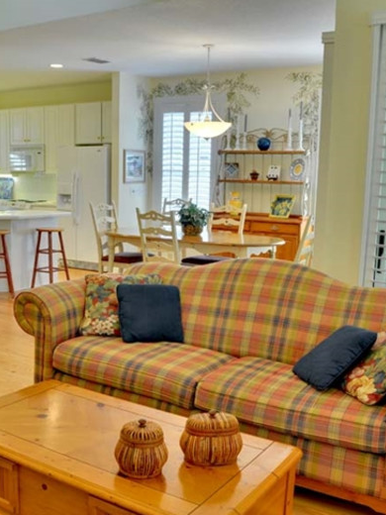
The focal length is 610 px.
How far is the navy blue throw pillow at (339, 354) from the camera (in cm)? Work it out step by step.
Opposite edges: (309, 385), (366, 329)
Actual size ≈ 35.1 cm
Size in the image = √((366 - 309)² + (385 - 329)²) = 80 px
Distance from the camera = focal length × actual size / size in the image = 610 × 35.1 / 80 = 267.6 cm
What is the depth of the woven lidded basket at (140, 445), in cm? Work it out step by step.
Opposite edges: (141, 418), (141, 480)
Actual size ≈ 19.3 cm
Size in the image = 480 - 418 = 62 px
Distance from the camera = focal length × actual size / size in the image = 610 × 19.3 / 62 = 189.9 cm
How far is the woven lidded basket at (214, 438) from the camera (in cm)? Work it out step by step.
Opposite edges: (179, 442), (242, 442)
Actual size ≈ 20.7 cm
Size in the image = 242 - 179 = 63 px
Distance from the camera = focal length × actual size / size in the image = 610 × 20.7 / 63 = 200.4 cm
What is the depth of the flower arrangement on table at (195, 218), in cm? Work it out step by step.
Opposite edges: (191, 200), (191, 236)
Actual size ≈ 33.4 cm
Size in the image = 236 - 200 = 36 px
Distance from the camera = focal length × actual size / size in the image = 610 × 33.4 / 36 = 565.9 cm
